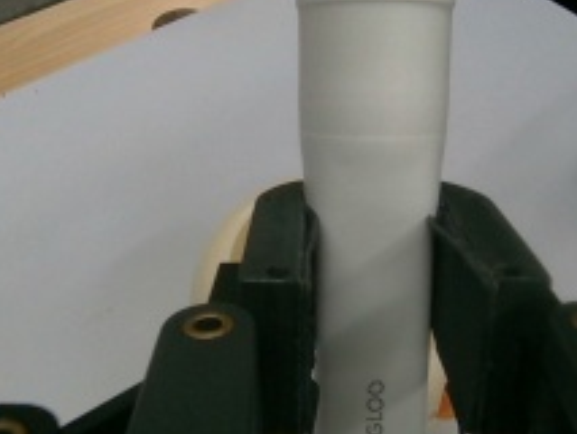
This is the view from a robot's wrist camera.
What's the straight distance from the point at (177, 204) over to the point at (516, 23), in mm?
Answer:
About 312 mm.
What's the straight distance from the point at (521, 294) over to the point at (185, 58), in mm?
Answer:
About 378 mm.
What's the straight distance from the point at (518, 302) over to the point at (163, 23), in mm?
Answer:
About 446 mm.
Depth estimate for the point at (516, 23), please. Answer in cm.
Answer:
About 45.9 cm.
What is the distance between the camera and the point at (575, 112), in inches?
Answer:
About 15.8 in.
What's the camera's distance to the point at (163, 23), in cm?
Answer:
About 46.3 cm.
